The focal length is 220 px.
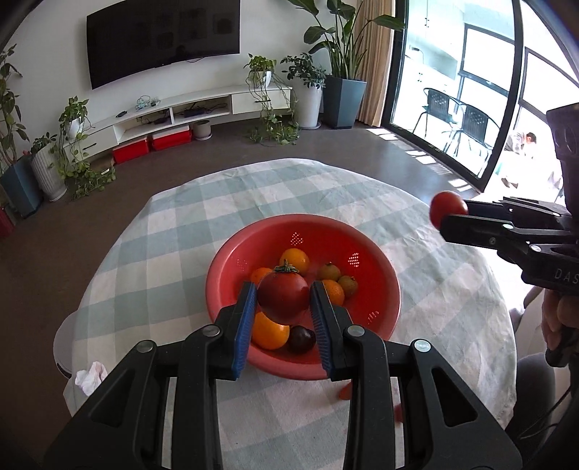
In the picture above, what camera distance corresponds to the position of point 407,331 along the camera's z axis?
0.737 feet

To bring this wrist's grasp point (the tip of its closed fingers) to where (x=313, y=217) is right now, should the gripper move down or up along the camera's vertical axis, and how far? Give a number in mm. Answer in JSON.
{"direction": "up", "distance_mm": 52}

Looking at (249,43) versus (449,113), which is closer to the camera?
(249,43)

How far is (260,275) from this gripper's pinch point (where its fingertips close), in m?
0.114

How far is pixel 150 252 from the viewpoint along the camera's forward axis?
29.9 cm

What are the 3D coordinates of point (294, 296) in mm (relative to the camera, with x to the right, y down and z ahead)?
(6, 35, 116)

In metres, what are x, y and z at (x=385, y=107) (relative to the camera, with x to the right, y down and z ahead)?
(1.230, -1.489, 2.173)

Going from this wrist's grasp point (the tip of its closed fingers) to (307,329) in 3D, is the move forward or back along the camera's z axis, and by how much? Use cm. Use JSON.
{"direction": "forward", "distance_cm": 8.1}

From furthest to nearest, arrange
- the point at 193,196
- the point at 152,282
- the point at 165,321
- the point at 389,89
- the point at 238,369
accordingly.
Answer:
the point at 389,89 > the point at 193,196 > the point at 152,282 > the point at 165,321 > the point at 238,369

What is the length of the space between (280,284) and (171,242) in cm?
26.3

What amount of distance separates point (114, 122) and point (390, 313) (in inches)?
78.76

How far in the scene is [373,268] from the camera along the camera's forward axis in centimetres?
24.0

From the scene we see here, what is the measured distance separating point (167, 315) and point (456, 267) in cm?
44.0

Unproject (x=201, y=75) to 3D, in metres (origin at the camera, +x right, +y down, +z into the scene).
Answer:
(-0.733, -1.402, 1.555)

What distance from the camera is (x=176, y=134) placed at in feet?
5.382

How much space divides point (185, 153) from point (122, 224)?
83.0 cm

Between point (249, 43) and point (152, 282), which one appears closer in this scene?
point (152, 282)

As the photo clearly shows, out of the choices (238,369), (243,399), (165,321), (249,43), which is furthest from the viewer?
(249,43)

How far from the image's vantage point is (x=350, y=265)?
0.272m

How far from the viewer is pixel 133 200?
1185mm

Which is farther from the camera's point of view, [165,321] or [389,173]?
[389,173]

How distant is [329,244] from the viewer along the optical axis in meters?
0.284

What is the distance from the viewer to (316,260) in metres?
0.291

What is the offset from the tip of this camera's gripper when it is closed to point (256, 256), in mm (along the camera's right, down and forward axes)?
(-32, -4, 140)

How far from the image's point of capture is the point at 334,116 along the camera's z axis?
2.008 metres

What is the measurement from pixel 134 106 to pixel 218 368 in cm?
221.7

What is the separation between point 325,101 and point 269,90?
26.98 inches
